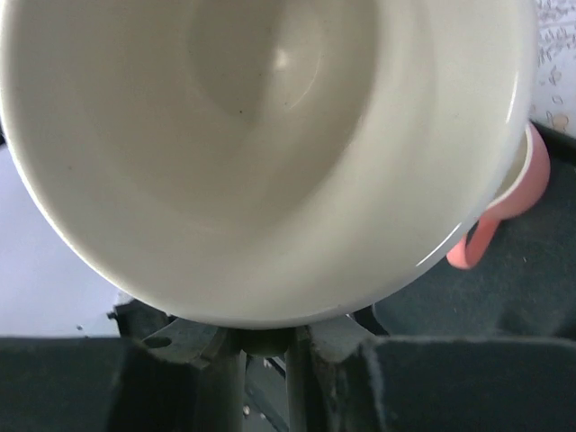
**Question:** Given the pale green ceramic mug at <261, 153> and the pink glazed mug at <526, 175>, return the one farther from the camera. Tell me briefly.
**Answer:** The pink glazed mug, I'd say.

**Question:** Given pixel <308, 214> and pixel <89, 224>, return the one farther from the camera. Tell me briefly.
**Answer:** Pixel <308, 214>, I'd say.

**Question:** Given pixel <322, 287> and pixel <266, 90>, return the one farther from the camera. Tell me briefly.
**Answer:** Pixel <266, 90>, I'd say.

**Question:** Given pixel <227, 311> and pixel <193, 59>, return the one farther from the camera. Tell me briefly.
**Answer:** Pixel <193, 59>, I'd say.

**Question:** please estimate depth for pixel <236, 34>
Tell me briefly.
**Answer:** Roughly 5.0 inches.

